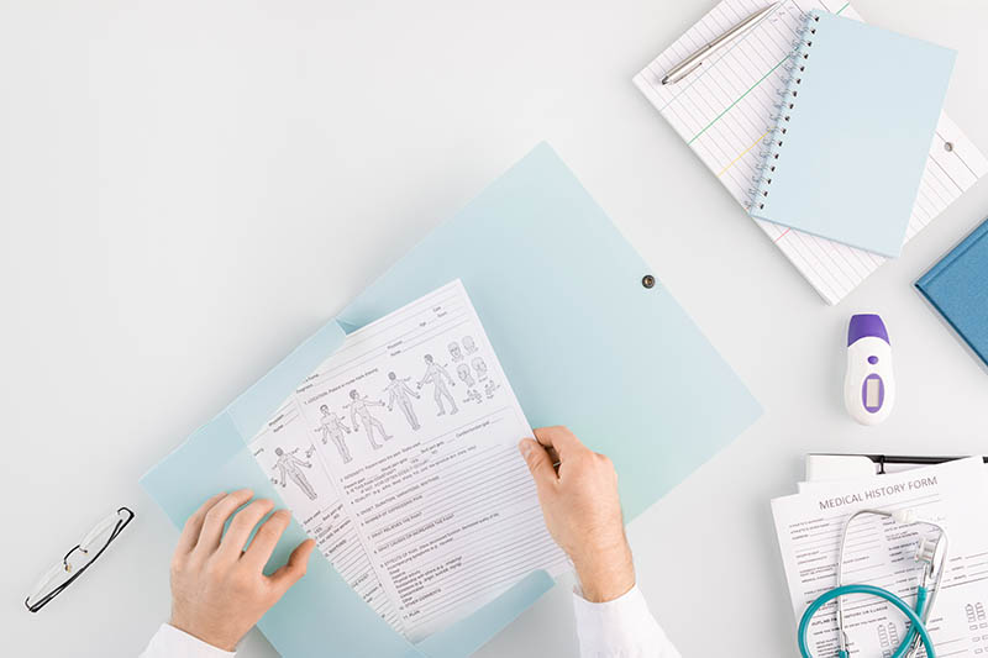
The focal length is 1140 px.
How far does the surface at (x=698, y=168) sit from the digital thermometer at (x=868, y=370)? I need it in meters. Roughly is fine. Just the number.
0.26

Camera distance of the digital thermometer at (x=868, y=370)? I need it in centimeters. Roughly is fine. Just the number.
111

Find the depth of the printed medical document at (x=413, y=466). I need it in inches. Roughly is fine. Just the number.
42

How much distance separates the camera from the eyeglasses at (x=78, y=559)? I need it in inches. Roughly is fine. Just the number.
42

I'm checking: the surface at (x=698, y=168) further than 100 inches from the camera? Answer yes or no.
no

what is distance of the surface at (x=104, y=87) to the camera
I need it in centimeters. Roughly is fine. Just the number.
109

